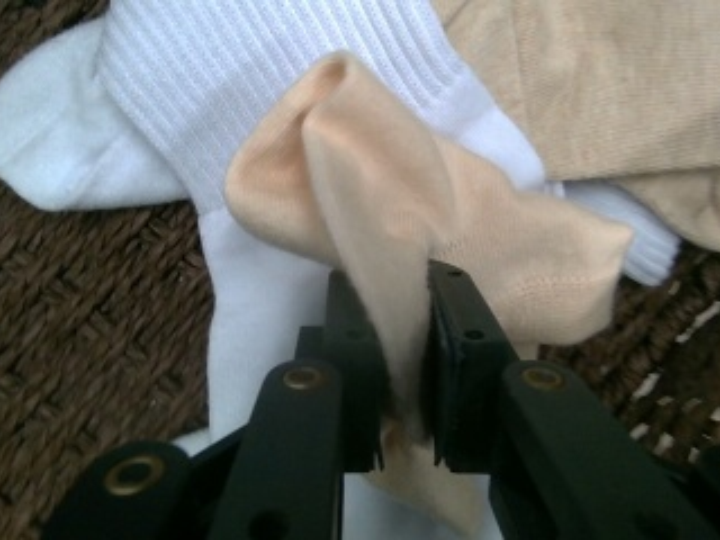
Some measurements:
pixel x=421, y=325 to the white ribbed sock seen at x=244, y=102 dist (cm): 6.2
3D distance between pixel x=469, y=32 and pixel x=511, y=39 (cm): 1.3
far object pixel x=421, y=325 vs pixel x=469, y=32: pixel x=469, y=32
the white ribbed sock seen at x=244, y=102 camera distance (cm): 10.6
